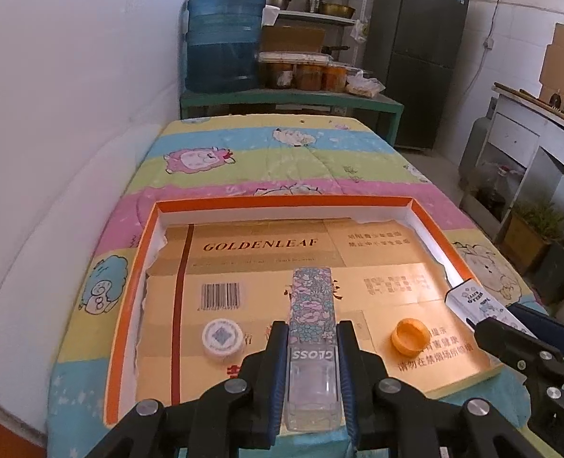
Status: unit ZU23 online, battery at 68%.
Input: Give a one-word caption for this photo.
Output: Gripping
Input: checking depth order, the orange cap at x=408, y=336 or the cartoon-print quilt at x=269, y=159 nearer the camera?
Output: the orange cap
Input: Distance of the orange-rimmed tray at x=132, y=284 from the lens (cm)?
Output: 20.6 cm
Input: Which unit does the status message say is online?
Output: ZU23
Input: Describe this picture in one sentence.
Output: A black gripper holds a slim, clear-ended item with a patterned top over an orange-rimmed tray holding a white cap and an orange cap, on a table with a colourful cartoon-print cover.
